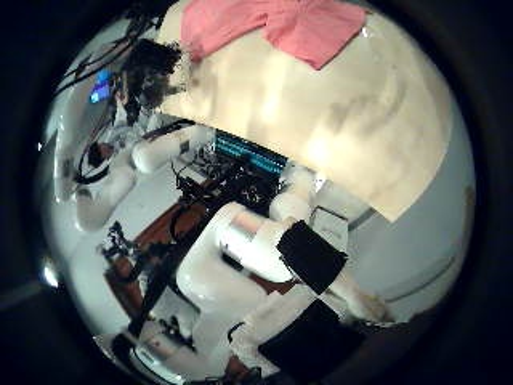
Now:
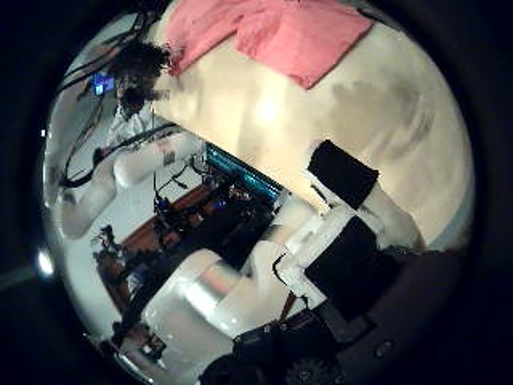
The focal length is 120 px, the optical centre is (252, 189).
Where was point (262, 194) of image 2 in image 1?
[268, 174]
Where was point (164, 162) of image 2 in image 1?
[180, 150]
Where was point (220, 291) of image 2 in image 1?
[253, 229]
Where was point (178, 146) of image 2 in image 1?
[193, 135]
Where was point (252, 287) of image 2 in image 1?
[278, 226]
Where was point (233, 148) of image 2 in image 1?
[244, 132]
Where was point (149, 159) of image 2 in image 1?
[168, 146]
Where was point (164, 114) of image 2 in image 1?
[173, 112]
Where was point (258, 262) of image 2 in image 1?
[278, 209]
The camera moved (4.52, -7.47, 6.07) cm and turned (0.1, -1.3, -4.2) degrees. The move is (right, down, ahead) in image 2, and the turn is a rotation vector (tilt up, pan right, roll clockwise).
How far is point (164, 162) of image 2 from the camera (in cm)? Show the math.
Match in image 1: (180, 150)
Lens distortion: too large to triangulate
Depth: about 33.9 cm
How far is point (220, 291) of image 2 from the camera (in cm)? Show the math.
Match in image 1: (253, 229)
Lens distortion: too large to triangulate
Depth: about 13.3 cm
